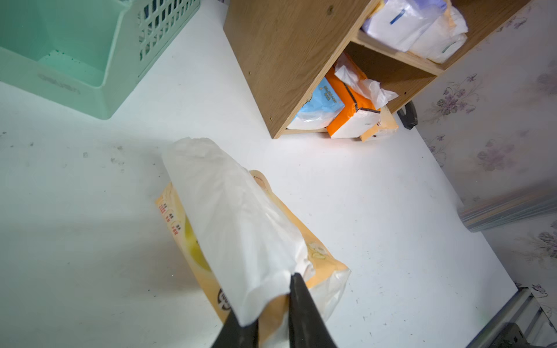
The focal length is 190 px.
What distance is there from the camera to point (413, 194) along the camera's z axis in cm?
46.2

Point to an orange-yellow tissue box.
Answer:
(177, 223)

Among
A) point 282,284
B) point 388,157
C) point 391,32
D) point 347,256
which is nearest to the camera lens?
point 282,284

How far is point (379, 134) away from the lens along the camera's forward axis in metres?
0.412

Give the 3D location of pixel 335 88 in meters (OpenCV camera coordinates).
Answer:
(0.105, -0.136, 0.337)

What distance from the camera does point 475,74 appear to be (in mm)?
630

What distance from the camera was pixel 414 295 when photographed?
0.310 metres

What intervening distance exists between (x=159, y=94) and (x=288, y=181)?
20.9 centimetres

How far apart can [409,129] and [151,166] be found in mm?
740

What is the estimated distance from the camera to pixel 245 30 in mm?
339

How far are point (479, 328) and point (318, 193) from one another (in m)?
0.378

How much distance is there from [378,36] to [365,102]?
13.4 cm

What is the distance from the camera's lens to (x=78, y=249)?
0.516 ft

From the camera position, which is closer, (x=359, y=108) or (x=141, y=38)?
(x=141, y=38)

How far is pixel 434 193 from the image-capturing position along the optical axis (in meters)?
0.518

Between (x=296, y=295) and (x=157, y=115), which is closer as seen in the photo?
(x=296, y=295)

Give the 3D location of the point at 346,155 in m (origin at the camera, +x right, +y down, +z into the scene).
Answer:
(0.147, -0.031, 0.401)

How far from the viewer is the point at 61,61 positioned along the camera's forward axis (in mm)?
216
